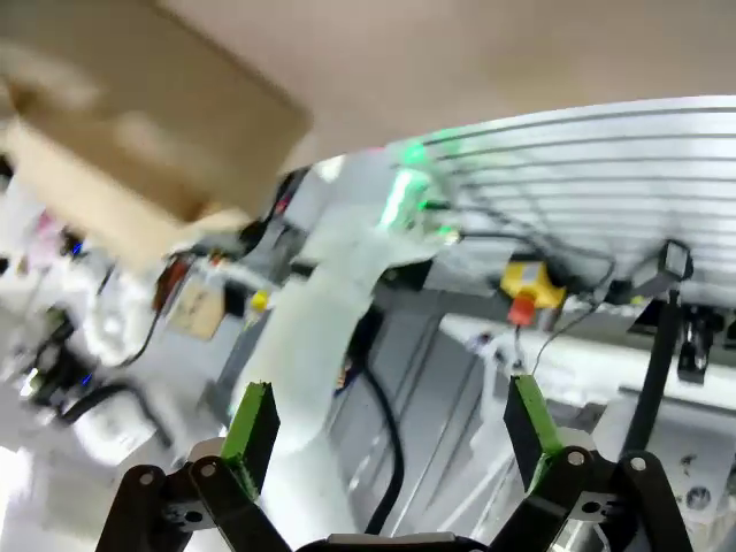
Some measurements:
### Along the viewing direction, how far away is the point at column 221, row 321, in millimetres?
2884 millimetres.

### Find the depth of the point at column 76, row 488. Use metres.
2.031 metres.

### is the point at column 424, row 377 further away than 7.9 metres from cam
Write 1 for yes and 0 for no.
0

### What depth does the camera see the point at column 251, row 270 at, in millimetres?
2071 millimetres.

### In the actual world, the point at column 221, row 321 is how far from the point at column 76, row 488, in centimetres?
159.9 centimetres.

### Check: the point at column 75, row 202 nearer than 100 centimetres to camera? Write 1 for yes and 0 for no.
1

